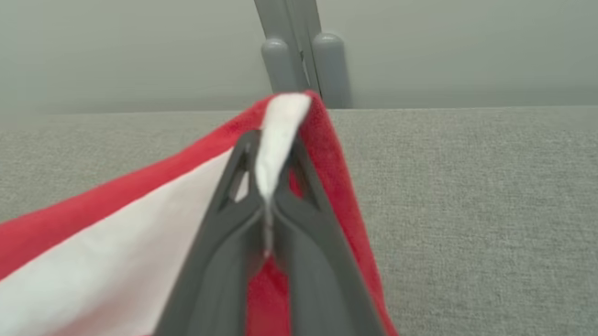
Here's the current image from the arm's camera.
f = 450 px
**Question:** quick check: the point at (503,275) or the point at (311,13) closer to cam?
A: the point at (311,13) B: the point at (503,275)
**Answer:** B

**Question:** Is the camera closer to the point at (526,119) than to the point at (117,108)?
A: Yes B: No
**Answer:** A

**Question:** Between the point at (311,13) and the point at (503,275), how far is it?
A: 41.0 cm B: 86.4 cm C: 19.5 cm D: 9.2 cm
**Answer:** A

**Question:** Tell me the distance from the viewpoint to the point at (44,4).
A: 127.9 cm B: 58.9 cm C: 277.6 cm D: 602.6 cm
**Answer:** B

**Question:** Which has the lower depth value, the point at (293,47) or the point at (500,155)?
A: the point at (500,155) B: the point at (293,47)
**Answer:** A

